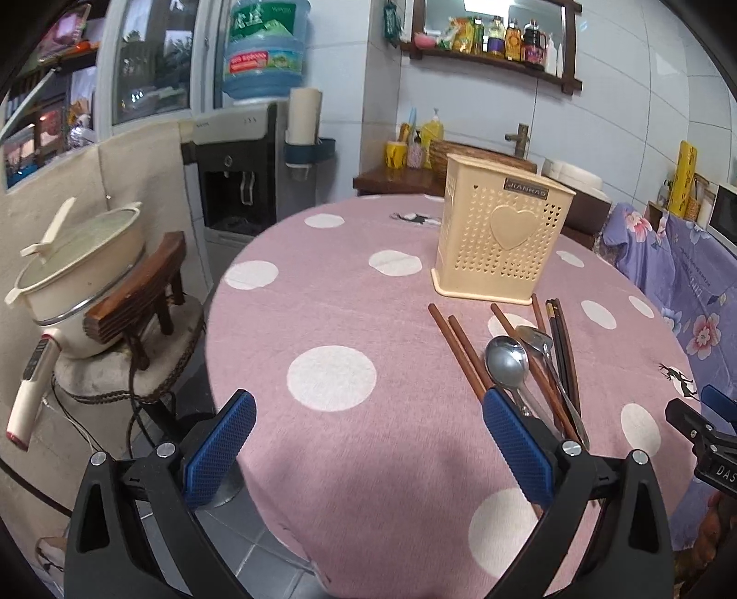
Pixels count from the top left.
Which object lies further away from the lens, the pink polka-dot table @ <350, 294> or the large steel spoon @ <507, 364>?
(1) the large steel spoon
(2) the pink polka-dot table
2

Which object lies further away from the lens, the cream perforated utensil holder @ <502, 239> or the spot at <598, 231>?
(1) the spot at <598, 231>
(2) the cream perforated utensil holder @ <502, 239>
1

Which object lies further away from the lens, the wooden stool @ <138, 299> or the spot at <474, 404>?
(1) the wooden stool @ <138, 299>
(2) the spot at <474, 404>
1

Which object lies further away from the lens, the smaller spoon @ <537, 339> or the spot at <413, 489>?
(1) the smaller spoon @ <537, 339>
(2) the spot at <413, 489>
1

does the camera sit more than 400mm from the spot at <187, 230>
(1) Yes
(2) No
1

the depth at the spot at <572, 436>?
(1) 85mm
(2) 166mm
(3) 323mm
2

